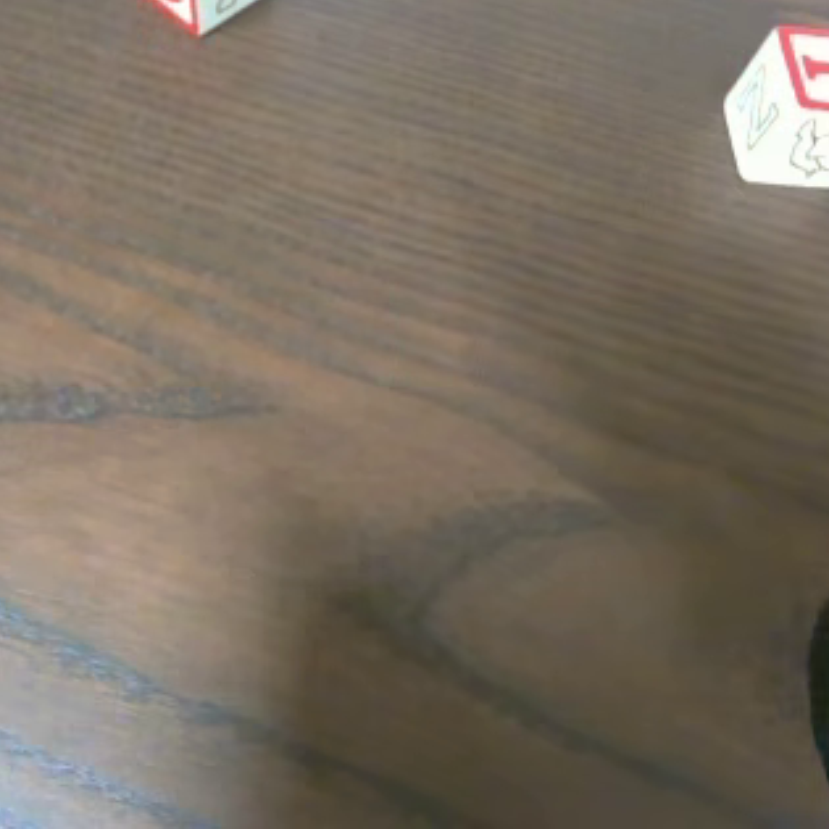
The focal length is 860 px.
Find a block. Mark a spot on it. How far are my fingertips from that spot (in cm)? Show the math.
Where the fingertips would meet: pixel (380, 665), depth ≈ 9.5 cm
Block: pixel (814, 106), depth ≈ 21.3 cm
Forward = object depth - fingertip depth = 21.3 - 9.5 = 11.8 cm
Right of the fingertips ≈ 10.9 cm
Down from the fingertips ≈ -9.6 cm
Distance = √(forward² + right² + down²) = √(11.8² + 10.9² + (-9.6)²) = 18.7 cm
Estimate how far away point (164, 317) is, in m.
0.203
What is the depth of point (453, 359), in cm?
20.7
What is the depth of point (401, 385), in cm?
20.2
